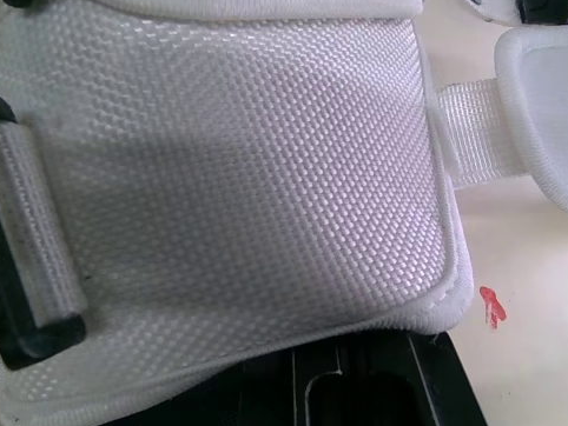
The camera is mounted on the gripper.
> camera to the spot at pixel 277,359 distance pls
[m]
0.064
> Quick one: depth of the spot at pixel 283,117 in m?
0.063
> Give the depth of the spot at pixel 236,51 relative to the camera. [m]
0.064
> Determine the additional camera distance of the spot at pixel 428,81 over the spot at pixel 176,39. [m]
0.020
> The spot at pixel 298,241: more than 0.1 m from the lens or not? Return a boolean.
False
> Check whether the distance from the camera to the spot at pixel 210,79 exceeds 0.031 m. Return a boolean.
True
